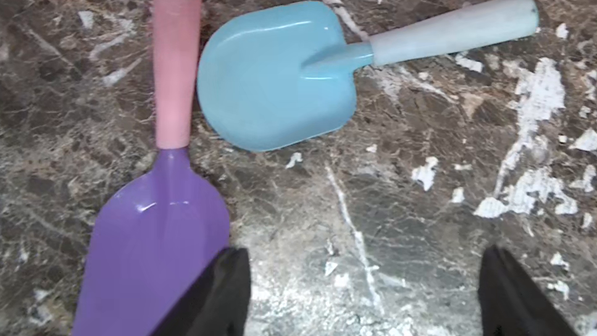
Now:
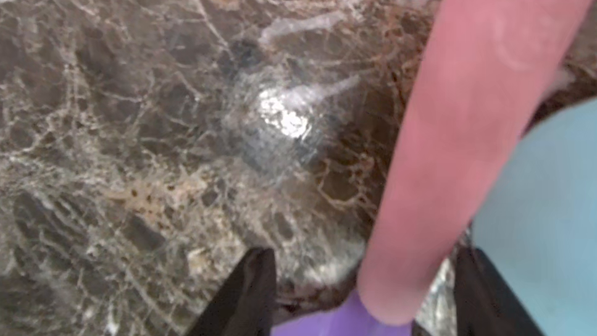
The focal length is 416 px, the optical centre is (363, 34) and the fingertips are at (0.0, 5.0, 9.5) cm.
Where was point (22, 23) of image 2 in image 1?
out of view
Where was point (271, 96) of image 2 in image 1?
[99, 81]
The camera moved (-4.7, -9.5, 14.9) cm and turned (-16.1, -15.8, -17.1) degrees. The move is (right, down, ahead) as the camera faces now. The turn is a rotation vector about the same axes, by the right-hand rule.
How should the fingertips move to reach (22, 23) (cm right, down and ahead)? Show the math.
In image 1: out of view, so can't triangulate
Depth ~ 12.1 cm
Right of the camera = (x - centre x) * depth / focal length = (22 - 363) * 12.1 / 416 = -9.9 cm
Down from the camera = (y - centre y) * depth / focal length = (23 - 34) * 12.1 / 416 = -0.3 cm
Offset = (right, down, depth) - fingertips = (-9.9, -0.3, 12.1) - (0.0, 5.0, 9.5) = (-9.9, -5.3, 2.6) cm
Would closing now pinch that exact spot? no
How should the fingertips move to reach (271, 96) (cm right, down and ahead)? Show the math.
In image 1: (99, 81)
Lens distortion: small
Corrected for the turn = (99, 81) rotated by (16.1, 15.8, 17.1) degrees = (248, -91)
Parallax in y = -91 - 96 = -187 px
Pixels from centre = -91 - 34 = -125 px
Depth = (focal length * move down - pixels from centre * move ahead) / parallax = (416 * (-9.5) - (-125) * 14.9) / (-187) = (-3952 - (-1862.5)) / (-187) = -2089.5 / (-187) = 11.2 cm
Right of the camera = (x - centre x) * depth / focal length = (271 - 363) * 11.2 / 416 = -2.5 cm
Down from the camera = (y - centre y) * depth / focal length = (96 - 34) * 11.2 / 416 = 1.7 cm
Offset = (right, down, depth) - fingertips = (-2.5, 1.7, 11.2) - (0.0, 5.0, 9.5) = (-2.5, -3.3, 1.7) cm
Would closing now pinch that exact spot? no
